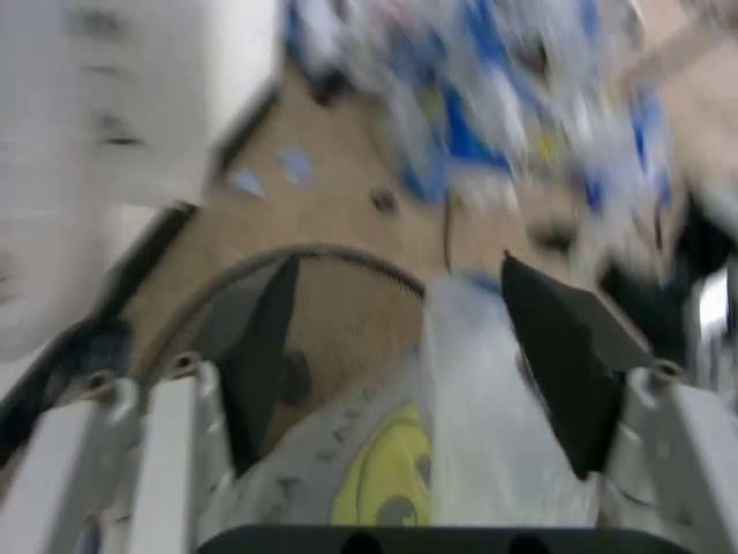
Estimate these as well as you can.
Depth-wise, the point at (x=87, y=338) or the point at (x=431, y=234): which comes first? Answer: point at (x=87, y=338)
Depth-wise, the point at (x=469, y=110) or the point at (x=201, y=270): which comes first? Answer: point at (x=201, y=270)
Depth-wise, the point at (x=266, y=157) or the point at (x=514, y=403): which comes first? Answer: point at (x=514, y=403)
Between the point at (x=201, y=270) and the point at (x=315, y=105), how far is it? In millimetres, please. Number only. Answer: 404
What's the distance from my viewpoint to the point at (x=315, y=105)? In millimetres, please. Number only. Answer: 807
